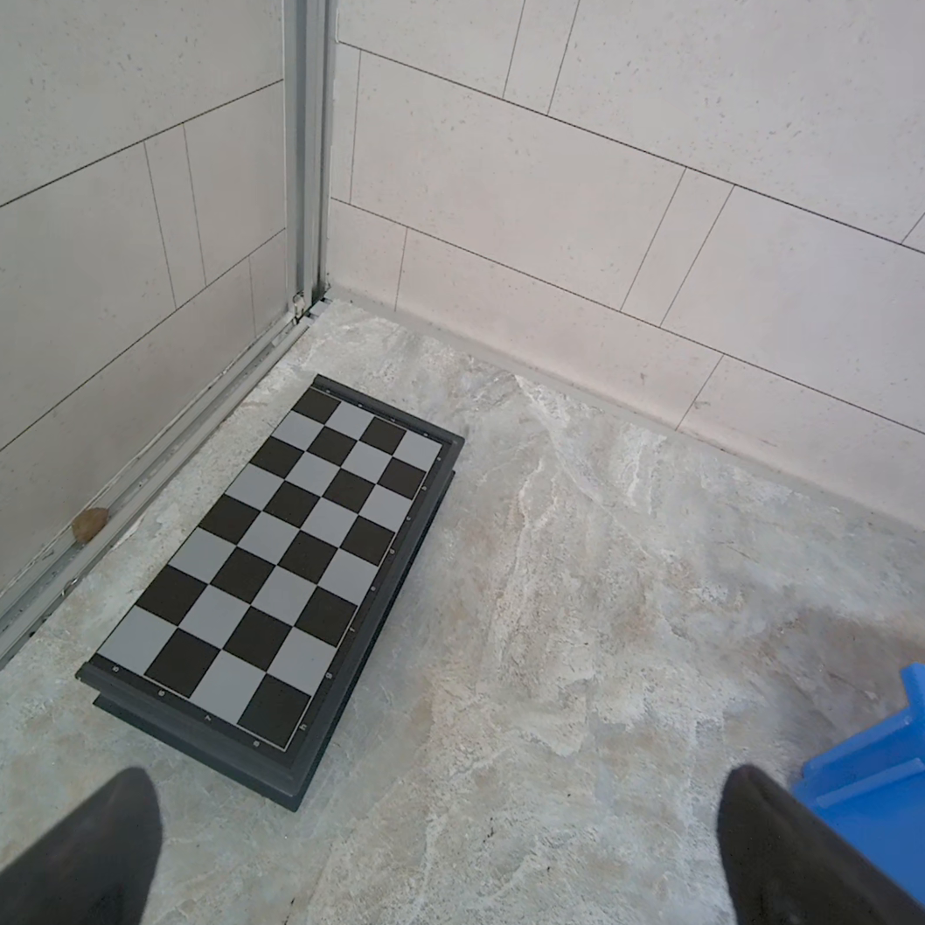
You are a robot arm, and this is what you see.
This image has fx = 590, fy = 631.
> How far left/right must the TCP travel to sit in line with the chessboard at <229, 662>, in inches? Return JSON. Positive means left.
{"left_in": 4.4}
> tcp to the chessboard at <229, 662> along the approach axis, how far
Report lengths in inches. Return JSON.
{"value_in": 6.2}
